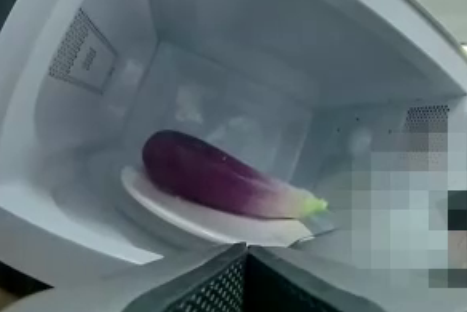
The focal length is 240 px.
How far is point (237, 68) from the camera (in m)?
0.351
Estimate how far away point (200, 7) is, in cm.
21.0
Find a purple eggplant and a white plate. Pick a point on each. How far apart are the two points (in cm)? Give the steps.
Purple eggplant: pixel (183, 165), depth: about 15.6 cm
White plate: pixel (211, 224), depth: about 14.8 cm
Offset in the image plane: about 4.2 cm
Depth offset = 15.6 - 14.8 = 0.8 cm
Total distance = sqrt(offset in the image plane^2 + depth offset^2) = sqrt(4.2^2 + 0.8^2) = 4.3 cm
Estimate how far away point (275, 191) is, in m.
0.173
